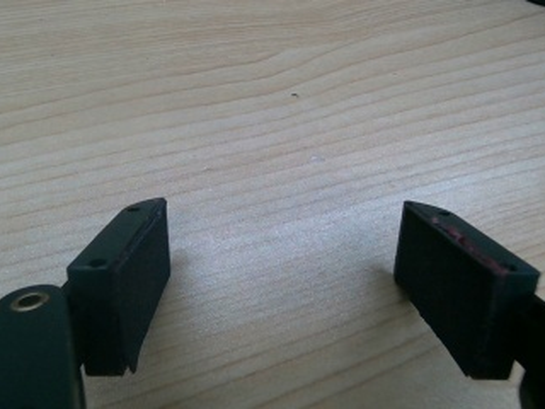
point (404, 58) distance from viewpoint: 0.162 meters
point (476, 43) distance from viewpoint: 0.171 meters
point (29, 266) distance from viewpoint: 0.105 meters
point (385, 70) distance from viewpoint: 0.158 meters
point (2, 108) distance from viewpoint: 0.132 meters
point (479, 125) distance from viewpoint: 0.147 meters
point (118, 92) depth value: 0.140 meters
